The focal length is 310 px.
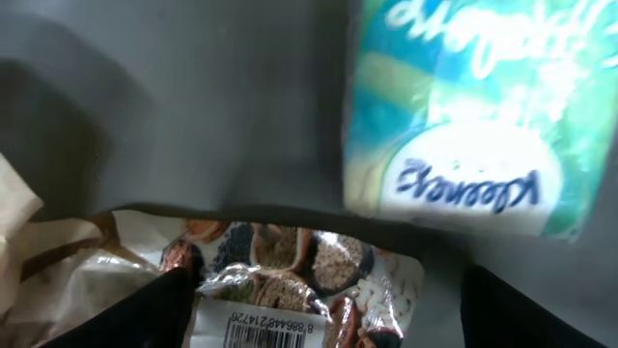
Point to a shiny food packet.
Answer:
(300, 266)

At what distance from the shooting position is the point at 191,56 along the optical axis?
9.7 centimetres

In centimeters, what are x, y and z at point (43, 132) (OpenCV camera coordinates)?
(-9.5, -1.5, 11.0)

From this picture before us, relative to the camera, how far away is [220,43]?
0.095m

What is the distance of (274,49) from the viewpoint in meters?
0.094

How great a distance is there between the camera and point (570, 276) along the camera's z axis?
0.308ft

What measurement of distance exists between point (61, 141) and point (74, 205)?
0.077 ft

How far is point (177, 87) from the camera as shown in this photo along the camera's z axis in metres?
0.101

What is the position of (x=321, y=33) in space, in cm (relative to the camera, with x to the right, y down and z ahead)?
(0.3, -4.1, 9.1)

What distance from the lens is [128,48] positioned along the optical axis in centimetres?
10.0

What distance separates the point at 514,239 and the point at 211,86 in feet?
0.340

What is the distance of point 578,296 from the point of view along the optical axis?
9.5 cm

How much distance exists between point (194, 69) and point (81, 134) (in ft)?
0.162

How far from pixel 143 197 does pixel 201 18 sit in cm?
6.2

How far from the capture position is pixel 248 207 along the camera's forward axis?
10.3 centimetres
